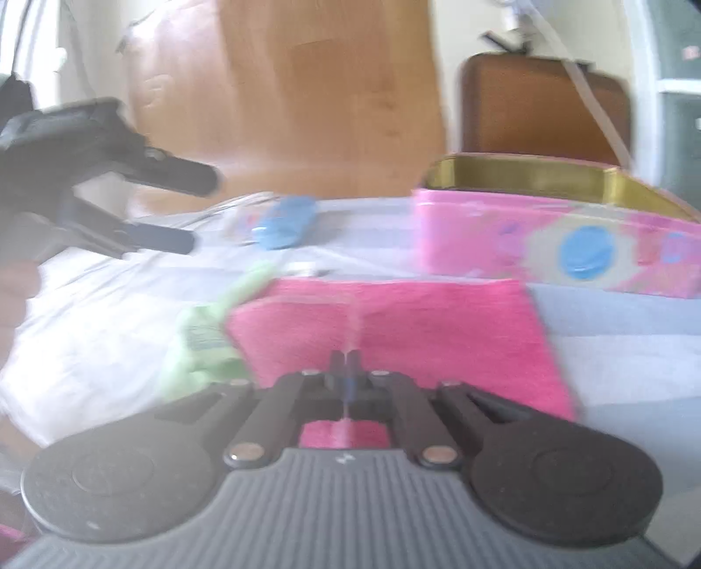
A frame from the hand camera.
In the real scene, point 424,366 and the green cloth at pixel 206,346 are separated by 12 centimeters, point to point.
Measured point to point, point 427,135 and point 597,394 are 51 centimeters apart.
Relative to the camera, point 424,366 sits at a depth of 17 centimeters.
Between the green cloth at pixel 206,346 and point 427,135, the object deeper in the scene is point 427,135.
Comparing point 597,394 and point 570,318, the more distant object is point 570,318.
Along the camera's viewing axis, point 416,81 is 48 centimeters out.
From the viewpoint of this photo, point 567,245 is 20 centimeters away.
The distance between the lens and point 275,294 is 24 centimeters.
